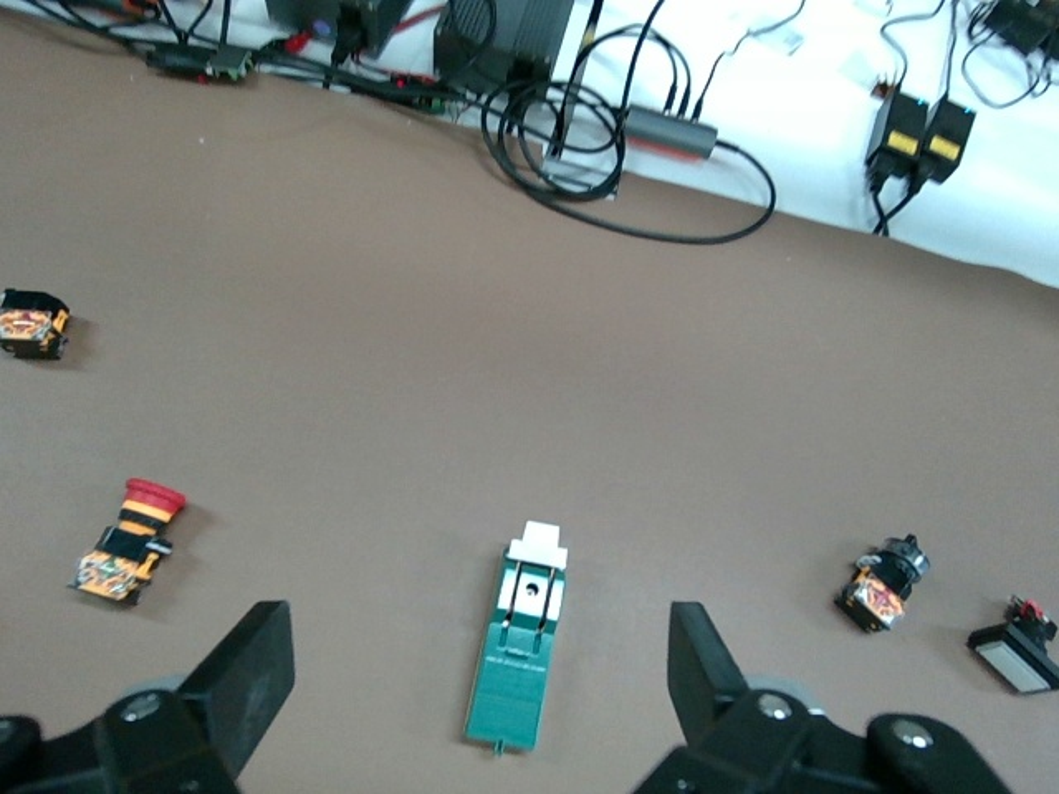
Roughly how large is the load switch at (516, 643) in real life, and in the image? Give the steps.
Real size ≈ 13.8 cm
Opposite edges: (497, 751), (538, 523)
Size in the image = √((538 − 497)² + (751 − 523)²) = 232 px
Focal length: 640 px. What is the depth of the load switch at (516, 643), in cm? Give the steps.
Depth = focal length × real size ÷ size in the image = 640 × 13.8 ÷ 232 = 38.1 cm
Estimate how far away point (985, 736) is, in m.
0.45
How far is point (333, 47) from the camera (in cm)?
65.2
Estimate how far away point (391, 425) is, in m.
0.49
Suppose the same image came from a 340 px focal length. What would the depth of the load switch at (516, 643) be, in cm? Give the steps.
Depth = focal length × real size ÷ size in the image = 340 × 13.8 ÷ 232 = 20.2 cm
